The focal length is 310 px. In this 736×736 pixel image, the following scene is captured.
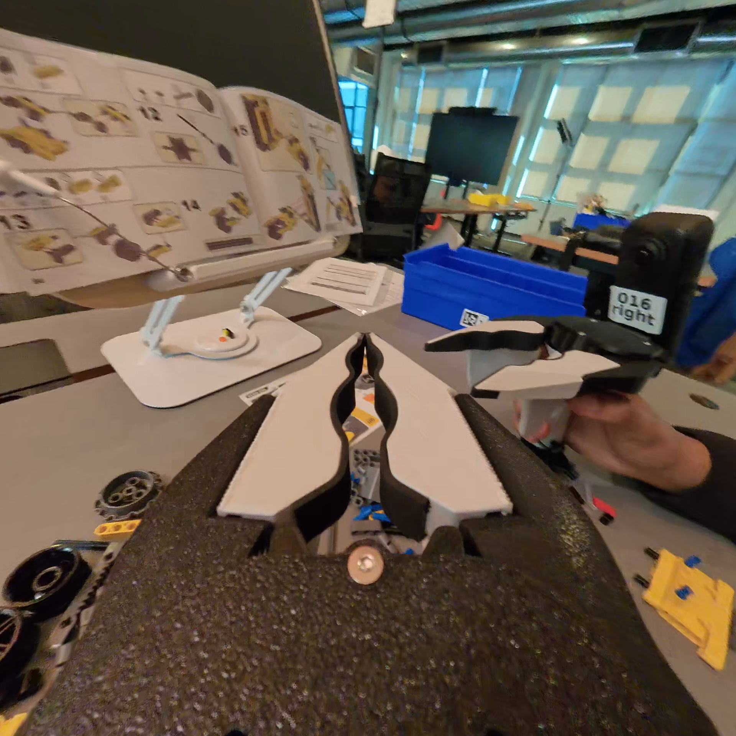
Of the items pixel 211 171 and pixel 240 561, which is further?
pixel 211 171

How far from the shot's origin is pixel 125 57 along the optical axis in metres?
0.200

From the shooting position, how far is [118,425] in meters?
0.278

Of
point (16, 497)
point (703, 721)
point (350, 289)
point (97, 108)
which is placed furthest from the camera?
point (350, 289)

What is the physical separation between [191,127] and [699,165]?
7.594 meters

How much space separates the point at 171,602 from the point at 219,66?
1.168 feet

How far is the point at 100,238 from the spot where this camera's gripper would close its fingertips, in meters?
0.184

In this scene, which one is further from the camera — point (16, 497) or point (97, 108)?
point (16, 497)

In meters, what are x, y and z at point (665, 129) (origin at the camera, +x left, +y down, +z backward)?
(-4.701, -3.774, -4.883)

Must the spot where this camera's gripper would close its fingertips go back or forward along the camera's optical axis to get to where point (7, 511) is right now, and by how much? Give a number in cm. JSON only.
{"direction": "forward", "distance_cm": 5.4}

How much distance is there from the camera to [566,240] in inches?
62.94

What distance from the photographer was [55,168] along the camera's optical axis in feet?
0.579

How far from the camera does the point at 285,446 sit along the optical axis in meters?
0.079

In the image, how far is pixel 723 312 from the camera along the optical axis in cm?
136.0

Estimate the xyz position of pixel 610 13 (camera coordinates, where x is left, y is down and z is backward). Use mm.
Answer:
(-2825, -4129, -3598)

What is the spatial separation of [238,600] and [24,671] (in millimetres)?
205

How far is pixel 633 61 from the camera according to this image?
4.800m

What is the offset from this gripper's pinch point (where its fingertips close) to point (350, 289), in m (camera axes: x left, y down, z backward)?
(0.036, -0.149, -0.492)

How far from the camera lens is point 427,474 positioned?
0.235ft

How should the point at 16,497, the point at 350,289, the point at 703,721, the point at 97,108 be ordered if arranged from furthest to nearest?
the point at 350,289, the point at 16,497, the point at 97,108, the point at 703,721

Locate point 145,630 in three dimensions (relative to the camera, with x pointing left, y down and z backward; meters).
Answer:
(0.032, 0.038, -0.045)

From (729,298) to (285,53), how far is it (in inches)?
76.95

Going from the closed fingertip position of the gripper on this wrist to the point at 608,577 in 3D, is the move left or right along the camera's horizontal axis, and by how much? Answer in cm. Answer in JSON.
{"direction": "right", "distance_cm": 4.2}

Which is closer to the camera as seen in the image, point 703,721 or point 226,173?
point 703,721

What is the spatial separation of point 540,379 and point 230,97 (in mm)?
325

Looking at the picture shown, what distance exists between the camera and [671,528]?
26.5cm

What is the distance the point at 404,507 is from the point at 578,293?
0.661m
